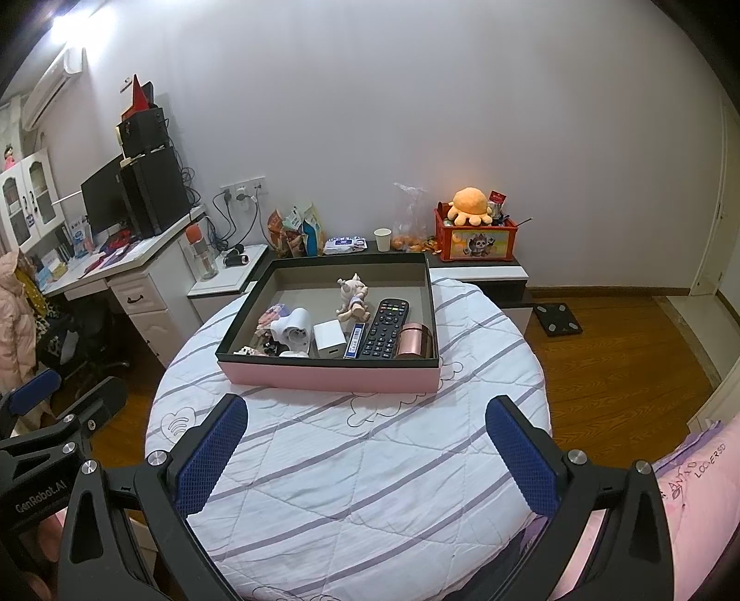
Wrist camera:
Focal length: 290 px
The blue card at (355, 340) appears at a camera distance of 37.7 cm.
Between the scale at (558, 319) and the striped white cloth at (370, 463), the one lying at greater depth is the scale.
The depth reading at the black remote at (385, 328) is 39.4 cm.
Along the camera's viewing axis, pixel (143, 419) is 110.3 cm out.
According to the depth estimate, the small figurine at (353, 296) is 42.5 cm from the camera.
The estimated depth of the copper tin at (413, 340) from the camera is 33.7 cm.
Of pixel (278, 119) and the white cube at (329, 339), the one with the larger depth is pixel (278, 119).
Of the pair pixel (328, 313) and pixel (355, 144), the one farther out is pixel (355, 144).
